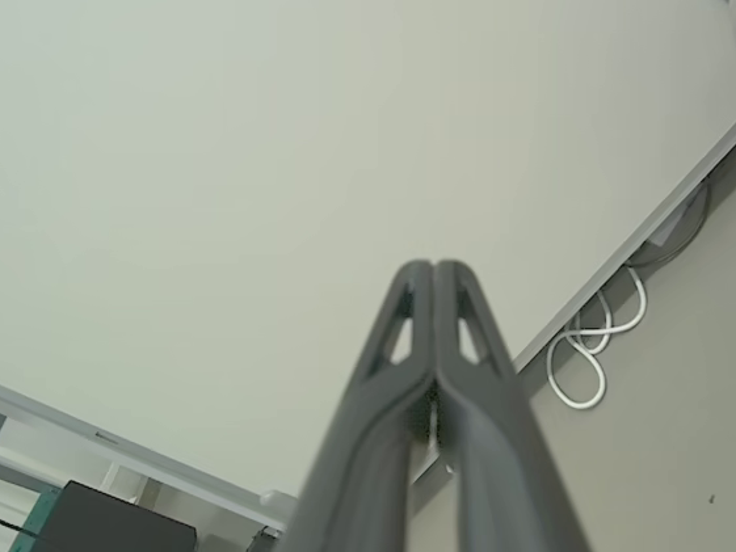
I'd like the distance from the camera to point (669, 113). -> Roughly 0.699 m.
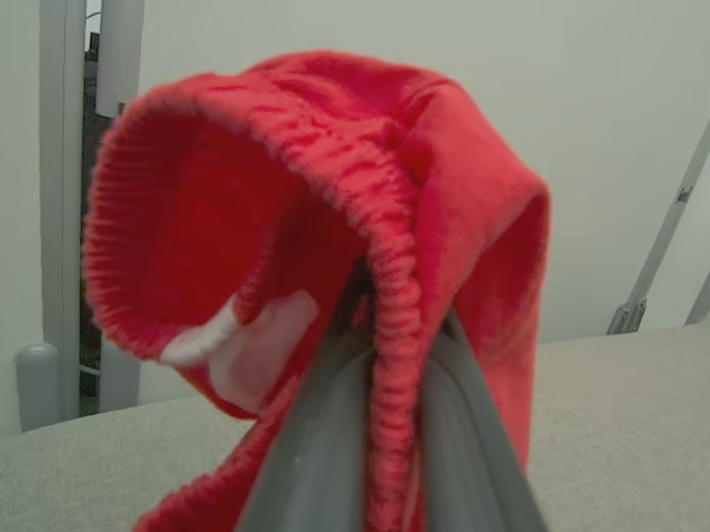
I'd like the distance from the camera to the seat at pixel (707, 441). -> Roughly 0.373 m.
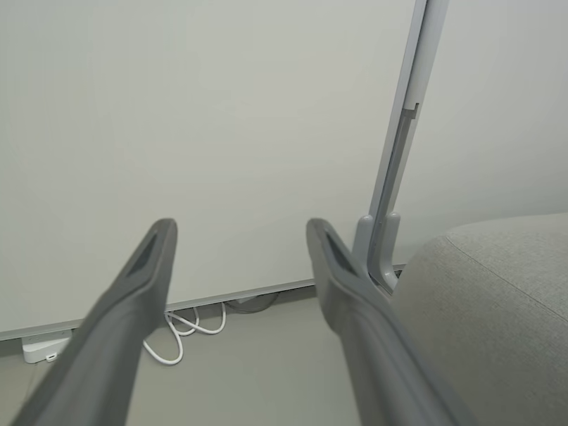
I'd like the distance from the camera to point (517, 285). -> Roughly 0.458 m.
